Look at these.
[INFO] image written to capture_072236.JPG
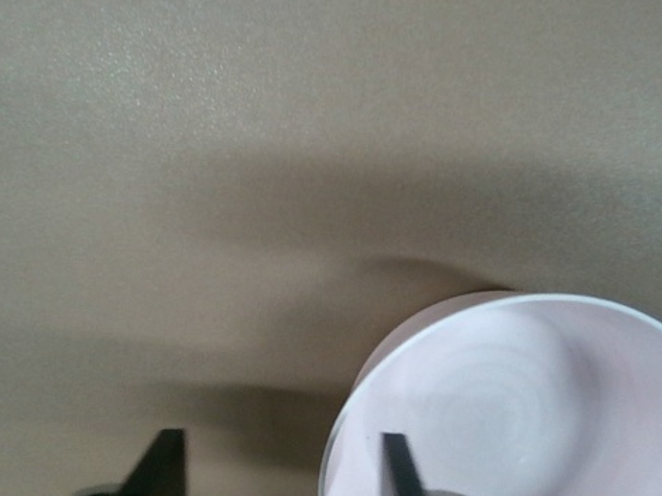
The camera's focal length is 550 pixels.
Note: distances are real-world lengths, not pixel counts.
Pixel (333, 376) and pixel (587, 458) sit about ninety-four millimetres from each other.
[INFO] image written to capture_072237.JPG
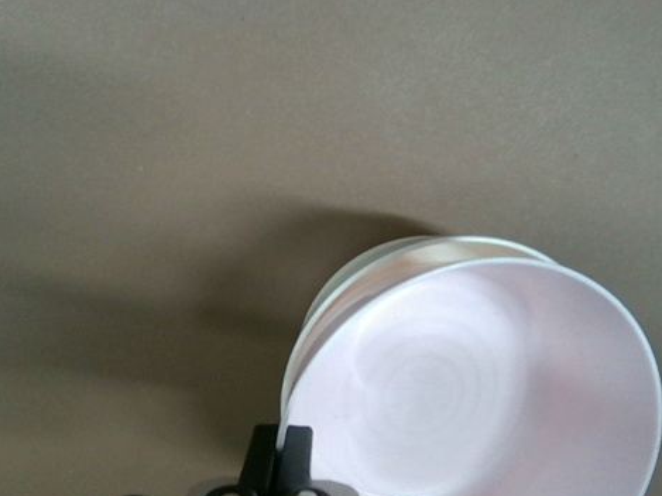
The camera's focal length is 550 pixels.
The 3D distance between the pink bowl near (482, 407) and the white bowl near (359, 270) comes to seventy-three millimetres.
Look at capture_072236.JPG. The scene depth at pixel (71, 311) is one hundred eighty-eight millimetres.
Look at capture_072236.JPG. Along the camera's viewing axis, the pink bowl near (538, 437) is one hundred ninety-five millimetres out.
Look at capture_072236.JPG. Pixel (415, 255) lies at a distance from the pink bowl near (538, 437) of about eighty millimetres.
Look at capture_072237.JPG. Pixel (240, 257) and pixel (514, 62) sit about one hundred twenty-six millimetres from each other.
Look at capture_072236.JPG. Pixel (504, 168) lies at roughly one hundred eighty-five millimetres from the camera.
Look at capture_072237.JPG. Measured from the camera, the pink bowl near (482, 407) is two hundred nine millimetres away.
